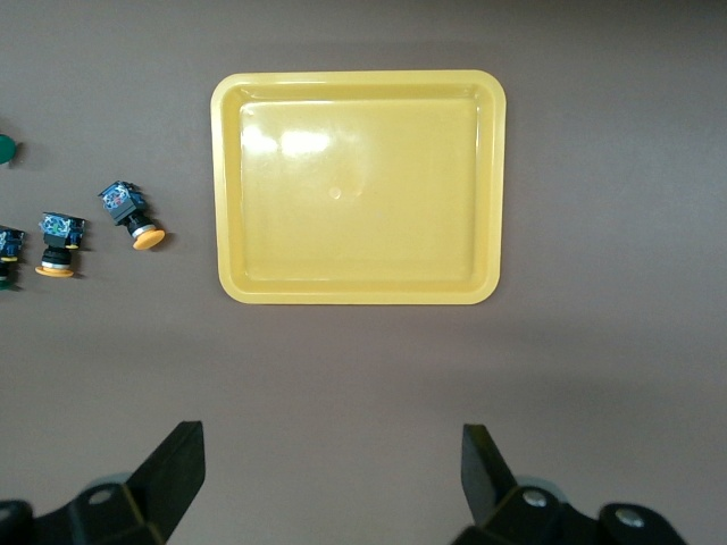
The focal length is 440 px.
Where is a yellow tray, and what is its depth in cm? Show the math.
Pixel: (359, 178)
Endpoints: (215, 187), (501, 187)
Apparent size = 501 - 215 = 286 px
Physical size ≈ 33.3 cm
Depth = focal length × physical size / apparent size = 440 × 33.3 / 286 = 51.2 cm
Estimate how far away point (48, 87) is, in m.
0.532
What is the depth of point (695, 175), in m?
0.514
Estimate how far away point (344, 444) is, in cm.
57.6
